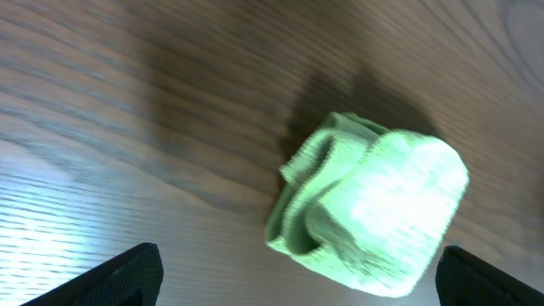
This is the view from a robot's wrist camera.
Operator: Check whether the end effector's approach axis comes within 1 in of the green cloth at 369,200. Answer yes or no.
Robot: no
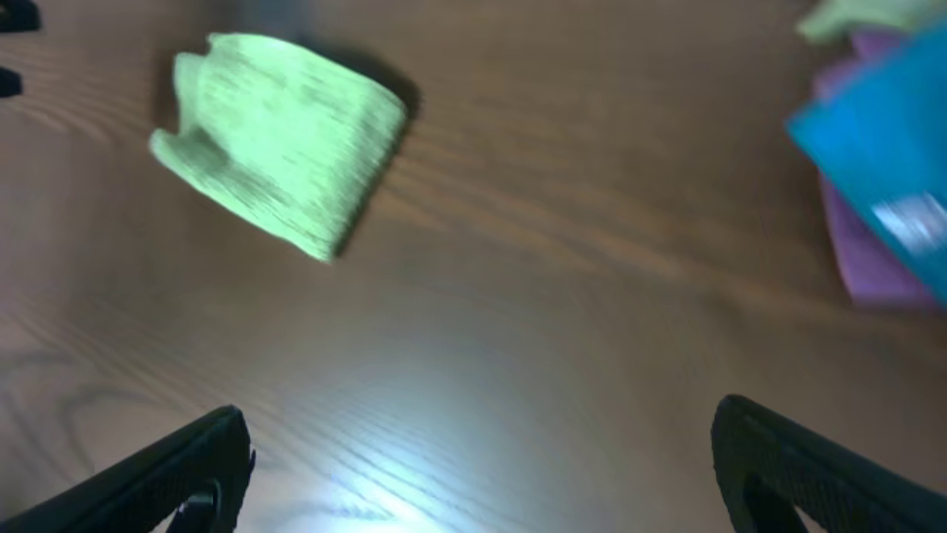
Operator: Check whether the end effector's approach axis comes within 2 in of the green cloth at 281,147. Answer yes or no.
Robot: no
